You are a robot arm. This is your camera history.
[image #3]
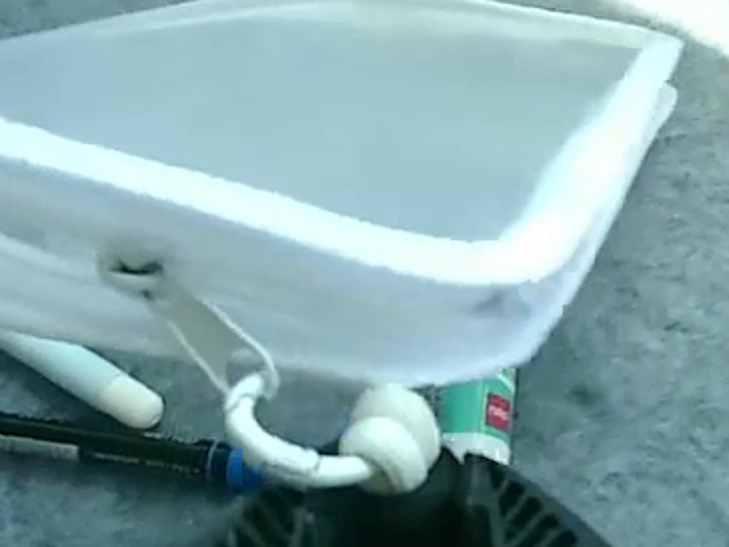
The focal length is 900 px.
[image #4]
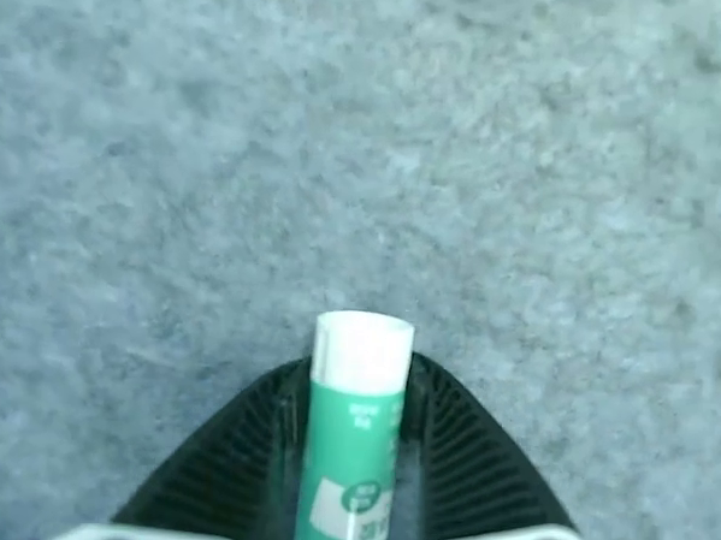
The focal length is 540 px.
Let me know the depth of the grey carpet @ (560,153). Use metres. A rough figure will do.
about 0.12 m
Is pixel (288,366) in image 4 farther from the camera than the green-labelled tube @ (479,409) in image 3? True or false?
false
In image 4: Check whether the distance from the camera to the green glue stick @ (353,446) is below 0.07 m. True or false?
false
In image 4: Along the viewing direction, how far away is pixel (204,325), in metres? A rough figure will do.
about 0.13 m
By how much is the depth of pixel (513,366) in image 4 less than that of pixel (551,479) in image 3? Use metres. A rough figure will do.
0.11 m
